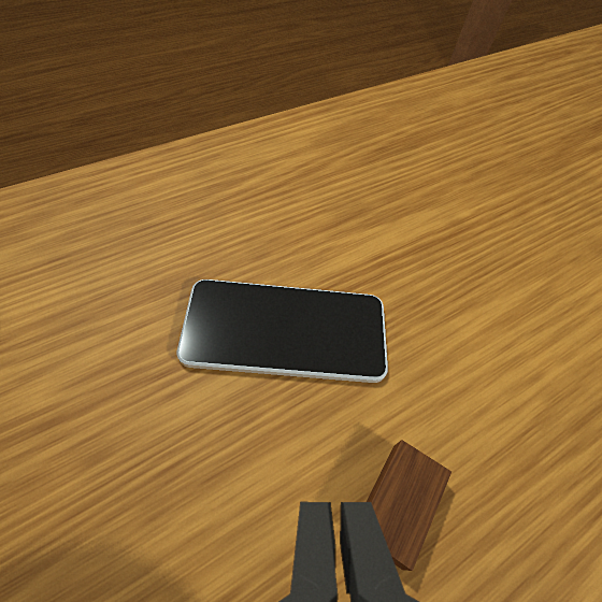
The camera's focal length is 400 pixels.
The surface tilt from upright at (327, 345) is 90°.
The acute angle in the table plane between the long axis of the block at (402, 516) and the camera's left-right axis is 57°.
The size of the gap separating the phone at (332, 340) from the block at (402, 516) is 4.6 centimeters.
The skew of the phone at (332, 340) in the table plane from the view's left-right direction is 3°.
